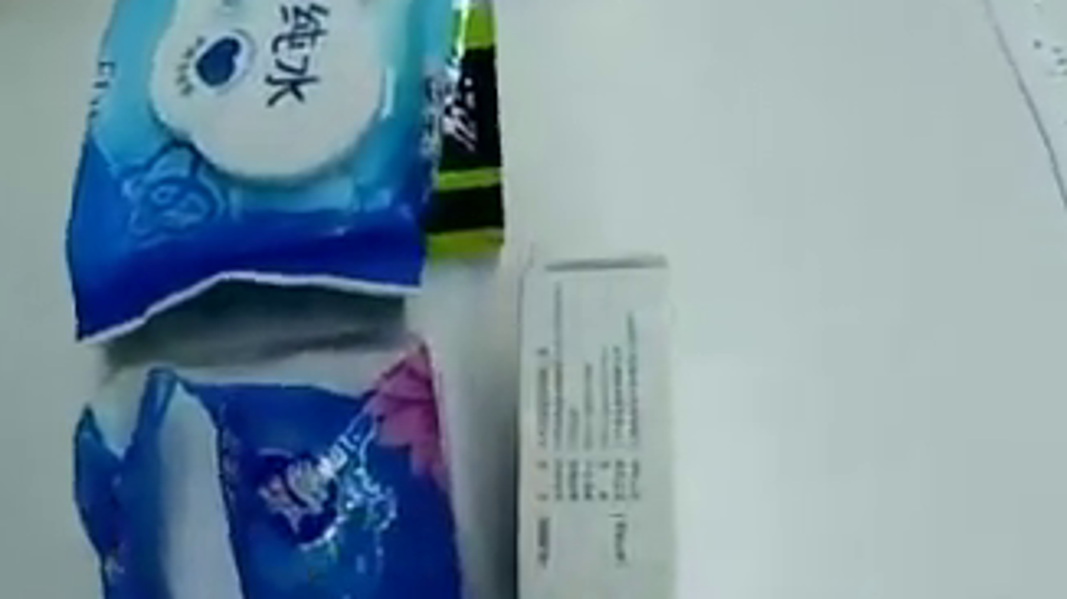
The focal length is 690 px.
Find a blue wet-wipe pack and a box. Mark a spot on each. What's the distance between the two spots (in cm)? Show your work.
Blue wet-wipe pack: at (279, 40), depth ≈ 15.9 cm
Box: at (600, 466), depth ≈ 12.4 cm
Difference across the image ≈ 13.8 cm
Depth difference = 15.9 - 12.4 = 3.5 cm
Distance = √(difference across the image² + depth difference²) = √(13.8² + 3.5²) = 14.2 cm
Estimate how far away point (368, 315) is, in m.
0.182
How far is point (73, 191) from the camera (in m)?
0.144
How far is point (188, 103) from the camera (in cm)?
15.4
